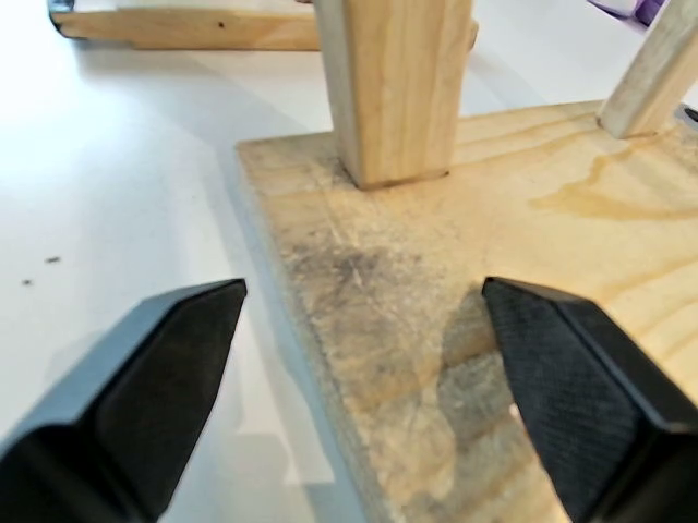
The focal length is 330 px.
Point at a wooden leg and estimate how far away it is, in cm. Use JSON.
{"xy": [394, 53], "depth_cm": 10.1}
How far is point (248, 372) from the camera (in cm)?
10.5
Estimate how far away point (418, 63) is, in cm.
10.8
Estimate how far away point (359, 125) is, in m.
0.113
